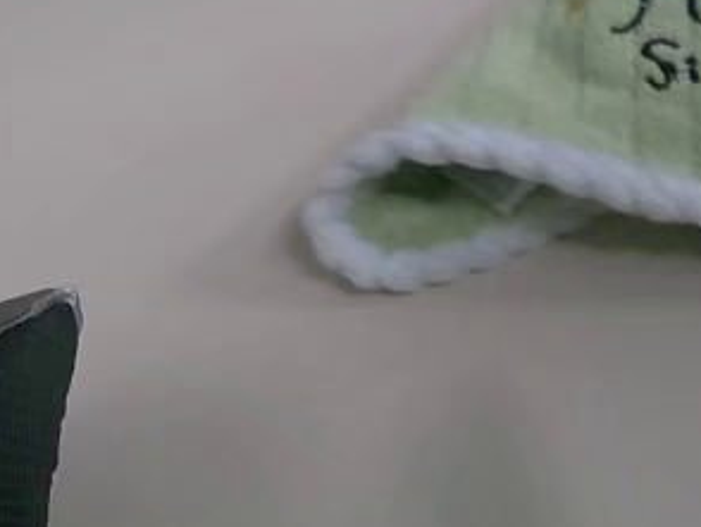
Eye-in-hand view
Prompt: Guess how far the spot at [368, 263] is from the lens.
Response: 19.2 centimetres.

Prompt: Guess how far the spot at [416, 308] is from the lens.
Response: 18.7 centimetres.

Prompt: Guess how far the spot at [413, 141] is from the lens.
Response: 18.4 centimetres.

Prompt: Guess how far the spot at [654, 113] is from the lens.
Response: 19.0 centimetres.

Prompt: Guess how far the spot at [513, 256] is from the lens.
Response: 19.1 centimetres.

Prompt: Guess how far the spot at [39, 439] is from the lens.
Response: 8.7 centimetres.

